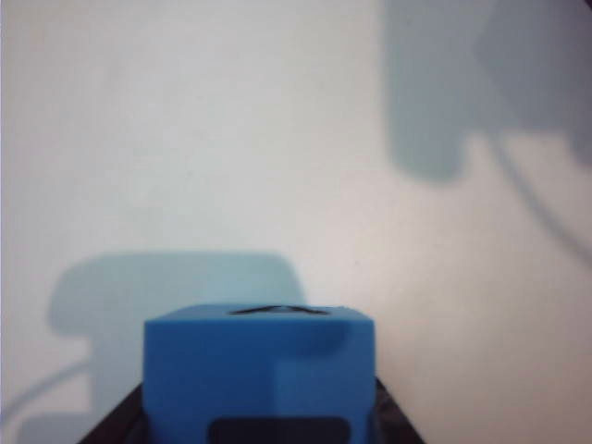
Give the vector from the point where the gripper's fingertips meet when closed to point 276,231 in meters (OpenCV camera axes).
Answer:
(0.000, -0.035, 0.048)

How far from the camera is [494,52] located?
0.487ft

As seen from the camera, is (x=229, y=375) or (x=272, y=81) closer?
(x=229, y=375)

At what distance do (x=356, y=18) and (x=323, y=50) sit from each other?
17 millimetres

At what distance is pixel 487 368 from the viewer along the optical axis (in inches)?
5.38

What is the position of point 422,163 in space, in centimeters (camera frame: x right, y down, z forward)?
(4.1, -2.1, 14.5)

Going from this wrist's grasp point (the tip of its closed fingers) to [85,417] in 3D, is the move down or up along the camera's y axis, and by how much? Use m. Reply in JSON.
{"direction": "down", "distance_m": 0.025}

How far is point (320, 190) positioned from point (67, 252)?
3.48 inches

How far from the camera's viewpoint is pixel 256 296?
0.461 feet

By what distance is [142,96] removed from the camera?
149 millimetres

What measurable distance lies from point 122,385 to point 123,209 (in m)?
0.058

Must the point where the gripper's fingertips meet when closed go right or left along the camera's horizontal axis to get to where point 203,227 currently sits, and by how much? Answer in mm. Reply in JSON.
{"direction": "left", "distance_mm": 25}

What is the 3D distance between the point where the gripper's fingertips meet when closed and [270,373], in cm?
1.1

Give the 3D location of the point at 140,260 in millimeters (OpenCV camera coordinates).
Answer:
(-55, 13, 142)

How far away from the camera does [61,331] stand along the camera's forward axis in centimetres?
14.0

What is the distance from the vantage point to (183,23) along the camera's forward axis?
15.1cm

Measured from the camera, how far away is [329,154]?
145 mm

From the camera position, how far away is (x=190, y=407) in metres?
0.085

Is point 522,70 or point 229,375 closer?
point 229,375

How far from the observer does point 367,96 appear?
0.484ft

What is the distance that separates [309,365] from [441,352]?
0.223 feet

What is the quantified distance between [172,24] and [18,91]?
0.059 metres

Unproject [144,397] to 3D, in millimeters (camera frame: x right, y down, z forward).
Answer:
(-32, 35, 85)

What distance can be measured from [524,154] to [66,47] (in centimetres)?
16.5
